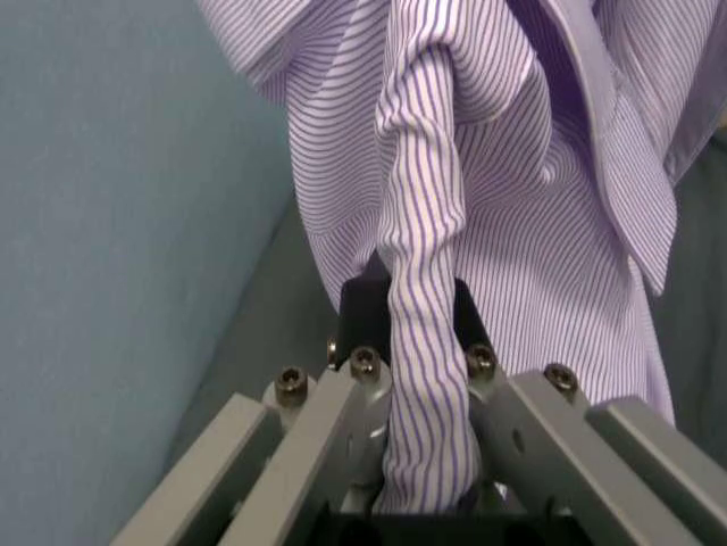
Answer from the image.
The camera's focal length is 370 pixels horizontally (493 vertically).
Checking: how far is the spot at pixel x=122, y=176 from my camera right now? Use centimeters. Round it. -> About 36 centimeters.
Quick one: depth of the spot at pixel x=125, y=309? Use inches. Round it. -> Depth: 15 inches.
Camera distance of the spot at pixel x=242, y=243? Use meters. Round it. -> It's roughly 0.53 meters from the lens.
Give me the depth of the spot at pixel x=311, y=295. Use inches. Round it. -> It's about 20 inches away.
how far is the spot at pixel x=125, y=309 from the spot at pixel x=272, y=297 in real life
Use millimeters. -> Roughly 190 millimeters.
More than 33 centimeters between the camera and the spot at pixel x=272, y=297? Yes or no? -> Yes
